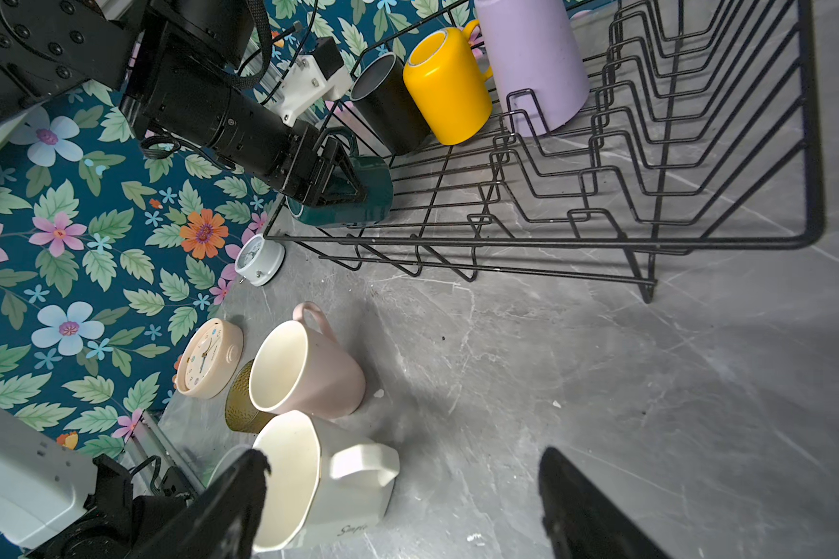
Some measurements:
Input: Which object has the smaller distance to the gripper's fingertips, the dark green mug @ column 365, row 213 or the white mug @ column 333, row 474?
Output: the white mug
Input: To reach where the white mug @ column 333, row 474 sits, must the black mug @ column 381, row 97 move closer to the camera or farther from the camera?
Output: closer
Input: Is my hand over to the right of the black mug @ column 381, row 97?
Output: yes
